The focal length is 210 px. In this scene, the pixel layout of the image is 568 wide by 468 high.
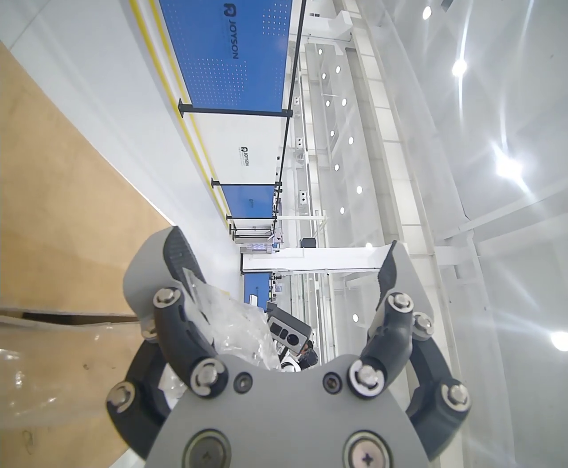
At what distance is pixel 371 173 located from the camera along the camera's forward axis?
336.42 inches

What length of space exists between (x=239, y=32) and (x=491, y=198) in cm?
561.3

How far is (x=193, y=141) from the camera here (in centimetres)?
250.6

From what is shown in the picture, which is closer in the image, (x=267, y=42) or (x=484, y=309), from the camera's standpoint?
(x=267, y=42)

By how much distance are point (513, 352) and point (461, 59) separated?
21.780ft

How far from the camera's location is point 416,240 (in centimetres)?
676.7

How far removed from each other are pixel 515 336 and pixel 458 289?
5.346ft

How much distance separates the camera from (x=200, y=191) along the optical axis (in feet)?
9.61

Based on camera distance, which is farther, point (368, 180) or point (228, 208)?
point (368, 180)

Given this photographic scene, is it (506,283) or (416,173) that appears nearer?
(506,283)

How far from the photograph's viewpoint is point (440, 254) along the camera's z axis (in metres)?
5.93

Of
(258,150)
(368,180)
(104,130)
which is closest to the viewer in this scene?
(104,130)

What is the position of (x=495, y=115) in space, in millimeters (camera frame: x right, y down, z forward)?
(4279, -2476, 4008)

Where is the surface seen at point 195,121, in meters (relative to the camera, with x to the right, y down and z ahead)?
(-1.047, -1.264, 2.317)

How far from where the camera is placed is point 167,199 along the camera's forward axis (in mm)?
1963

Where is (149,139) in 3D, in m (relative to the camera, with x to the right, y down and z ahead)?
(-1.093, -0.737, 1.603)

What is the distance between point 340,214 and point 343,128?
391.8 centimetres

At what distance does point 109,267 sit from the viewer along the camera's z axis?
15.7 centimetres

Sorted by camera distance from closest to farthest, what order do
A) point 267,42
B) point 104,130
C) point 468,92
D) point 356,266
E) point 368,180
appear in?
point 104,130
point 267,42
point 468,92
point 356,266
point 368,180

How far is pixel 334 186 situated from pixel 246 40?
8.33 meters

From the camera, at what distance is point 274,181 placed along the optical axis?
3453 mm

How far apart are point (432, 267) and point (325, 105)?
8.31 m

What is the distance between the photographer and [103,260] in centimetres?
15.2
